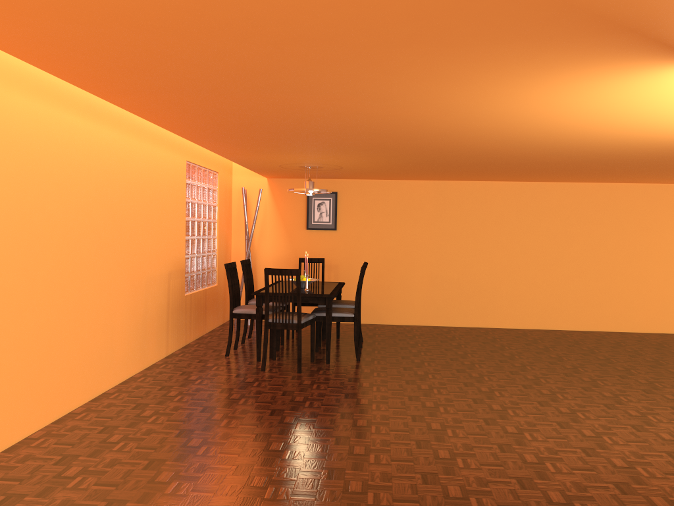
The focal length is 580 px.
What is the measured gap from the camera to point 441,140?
389 centimetres

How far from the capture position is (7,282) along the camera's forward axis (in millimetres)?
2824

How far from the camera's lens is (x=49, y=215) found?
317cm

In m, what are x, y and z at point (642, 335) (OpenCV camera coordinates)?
(3.41, 0.92, 6.53)

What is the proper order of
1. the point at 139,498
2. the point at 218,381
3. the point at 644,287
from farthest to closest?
the point at 644,287
the point at 218,381
the point at 139,498

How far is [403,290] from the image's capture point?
6.92 metres

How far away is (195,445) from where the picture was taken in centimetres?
295

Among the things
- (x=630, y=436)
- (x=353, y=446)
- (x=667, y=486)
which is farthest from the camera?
(x=630, y=436)

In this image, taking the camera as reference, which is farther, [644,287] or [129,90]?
[644,287]

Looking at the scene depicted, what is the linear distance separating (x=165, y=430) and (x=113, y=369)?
104 centimetres

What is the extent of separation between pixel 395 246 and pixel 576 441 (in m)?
3.99

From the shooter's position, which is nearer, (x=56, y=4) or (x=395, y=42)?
(x=56, y=4)

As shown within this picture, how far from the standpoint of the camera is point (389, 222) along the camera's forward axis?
6903 mm

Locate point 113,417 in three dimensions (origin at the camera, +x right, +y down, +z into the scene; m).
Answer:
(-1.28, 0.94, 3.35)

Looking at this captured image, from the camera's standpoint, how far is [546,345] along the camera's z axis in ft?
19.1

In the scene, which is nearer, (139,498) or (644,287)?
(139,498)

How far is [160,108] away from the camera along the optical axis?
10.0ft

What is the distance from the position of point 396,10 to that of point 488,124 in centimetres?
182

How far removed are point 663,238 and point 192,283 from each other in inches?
207

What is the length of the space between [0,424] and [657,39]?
3165mm

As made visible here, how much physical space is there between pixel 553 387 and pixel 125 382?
306 cm

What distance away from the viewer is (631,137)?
11.9ft

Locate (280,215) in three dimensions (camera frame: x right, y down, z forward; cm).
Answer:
(-67, -45, 700)
